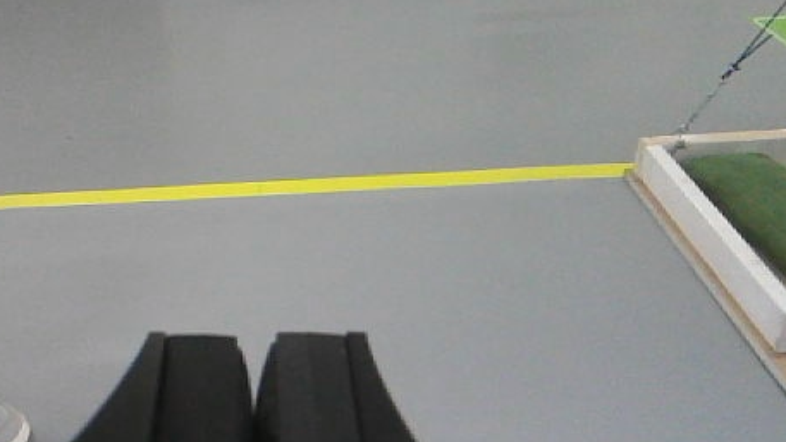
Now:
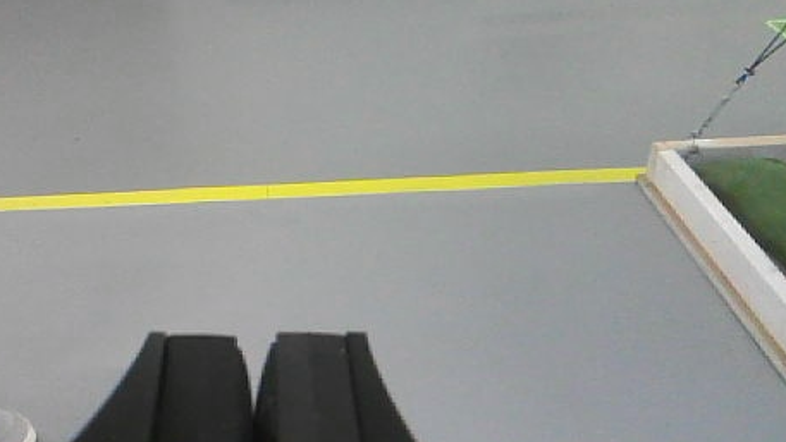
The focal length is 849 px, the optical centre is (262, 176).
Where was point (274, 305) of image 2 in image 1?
[271, 303]
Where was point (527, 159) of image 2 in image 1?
[516, 155]
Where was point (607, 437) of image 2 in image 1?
[595, 427]
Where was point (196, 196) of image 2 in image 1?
[189, 194]
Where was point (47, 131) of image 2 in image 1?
[40, 130]
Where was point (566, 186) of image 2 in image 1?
[555, 182]
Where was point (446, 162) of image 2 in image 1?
[436, 158]
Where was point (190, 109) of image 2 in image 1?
[182, 107]
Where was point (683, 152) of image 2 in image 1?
[670, 147]
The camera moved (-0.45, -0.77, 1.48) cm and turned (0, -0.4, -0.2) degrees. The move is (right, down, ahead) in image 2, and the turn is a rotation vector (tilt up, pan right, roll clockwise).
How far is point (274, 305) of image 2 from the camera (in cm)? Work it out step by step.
Same point in image 1: (271, 303)
Lens distortion: small
With the camera's turn undone = (271, 303) rotated by (0, 0.4, 0.2) degrees = (276, 303)
Parallax in x = 276 − 274 = 2 px, too small to triangulate
Depth ≈ 145.7 cm
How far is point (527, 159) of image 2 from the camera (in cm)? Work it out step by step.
Same point in image 1: (516, 155)
Lens distortion: small
With the camera's turn undone = (516, 155) rotated by (0, 0.4, 0.2) degrees = (523, 156)
Parallax in x = 523 − 527 = -4 px, too small to triangulate
Depth ≈ 182.1 cm
